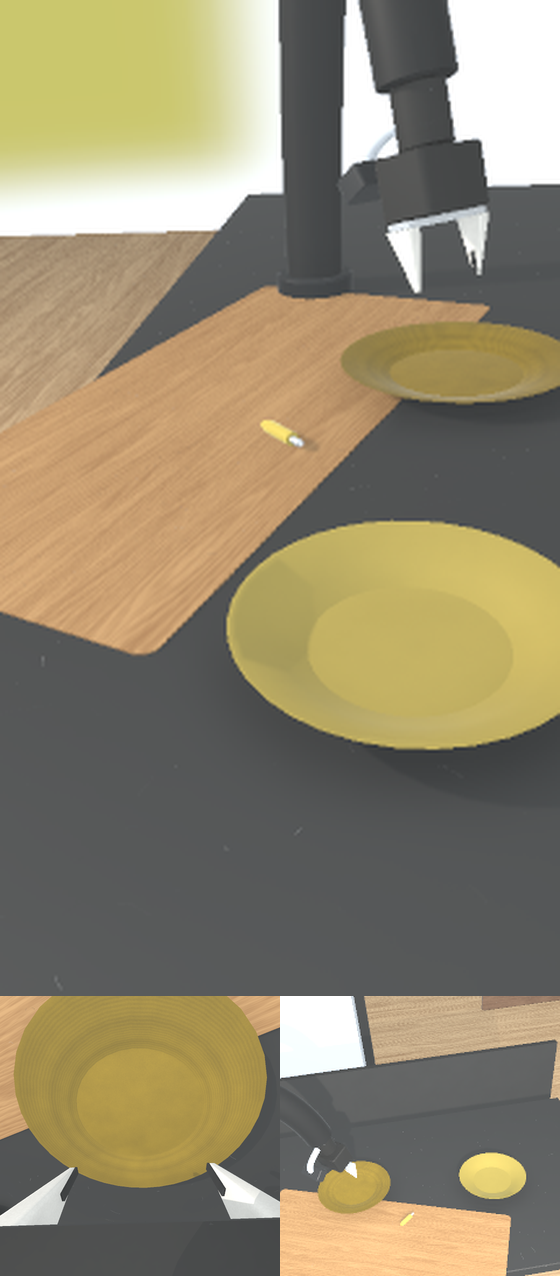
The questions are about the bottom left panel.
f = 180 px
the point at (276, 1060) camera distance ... 13.9 cm
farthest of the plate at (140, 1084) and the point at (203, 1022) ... the plate at (140, 1084)
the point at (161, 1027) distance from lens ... 11.5 cm
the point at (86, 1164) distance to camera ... 20.1 cm
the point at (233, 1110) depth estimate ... 15.3 cm
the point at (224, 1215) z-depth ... 30.8 cm
